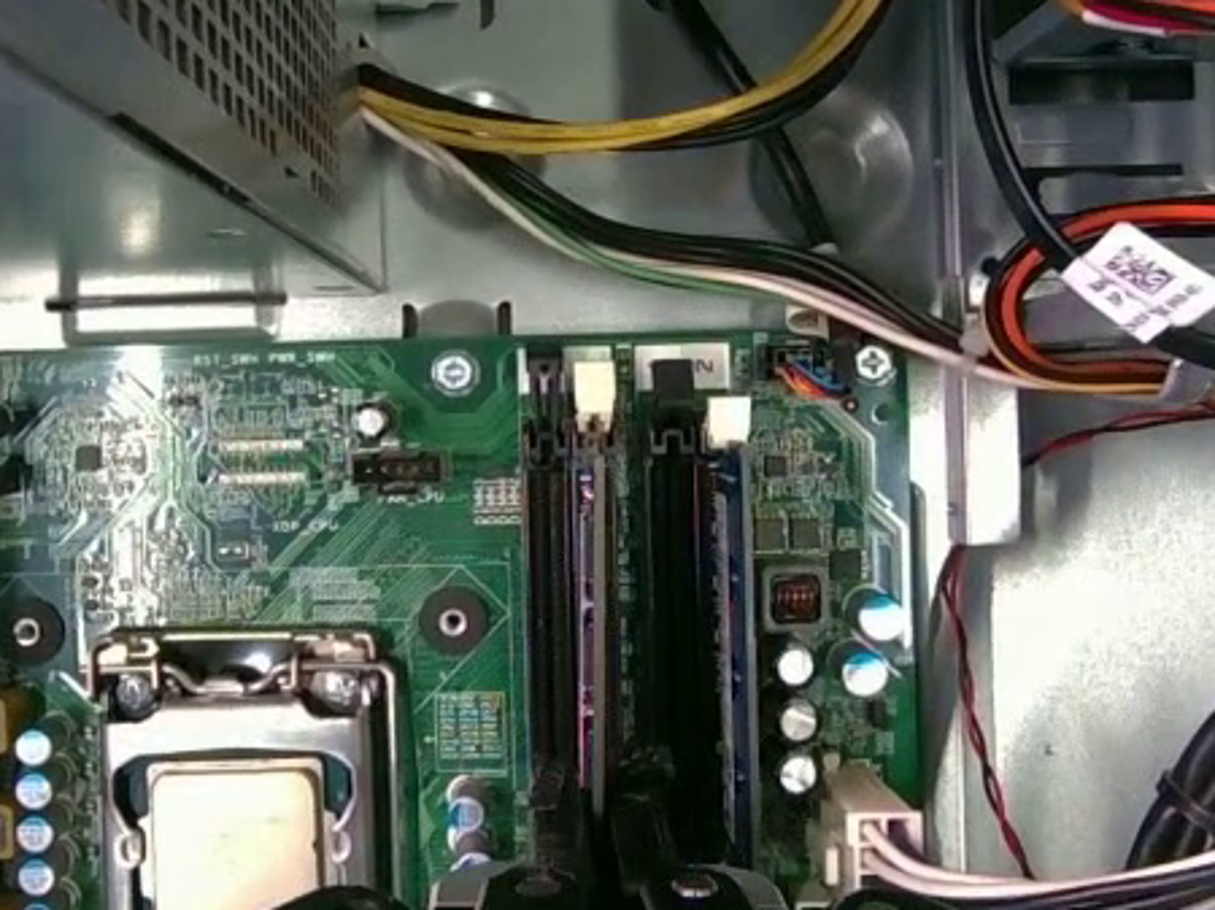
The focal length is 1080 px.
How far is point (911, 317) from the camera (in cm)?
17.7
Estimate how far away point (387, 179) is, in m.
0.197
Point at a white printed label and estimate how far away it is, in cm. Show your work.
Location: (1129, 276)
Endpoints: (1092, 252), (1194, 319)
Size in pixels = √((1194 − 1092)² + (319 − 252)²) = 122 px
Physical size ≈ 1.3 cm
Depth = focal length × physical size / size in pixels = 1080 × 1.3 / 122 = 11.5 cm
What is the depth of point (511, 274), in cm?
19.6
